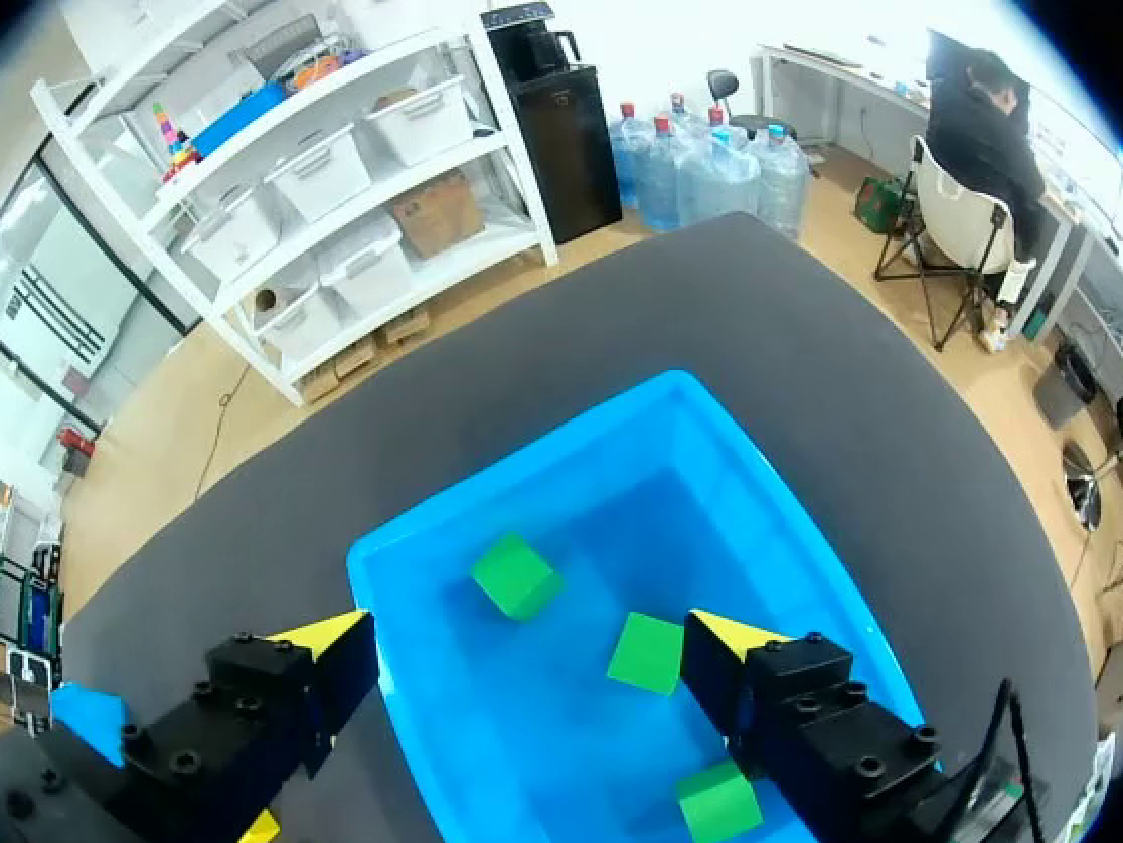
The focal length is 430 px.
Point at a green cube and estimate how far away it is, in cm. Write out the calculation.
Pixel: (512, 574)
Edges: (493, 601), (538, 556)
Size in pixels = √((538 − 493)² + (601 − 556)²) = 64 px
Physical size ≈ 2.9 cm
Distance = focal length × physical size / size in pixels = 430 × 2.9 / 64 = 19.5 cm
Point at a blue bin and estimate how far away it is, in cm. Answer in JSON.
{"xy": [546, 765], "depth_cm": 16.8}
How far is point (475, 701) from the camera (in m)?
0.19
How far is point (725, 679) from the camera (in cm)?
8.8
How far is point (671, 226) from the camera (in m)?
1.32
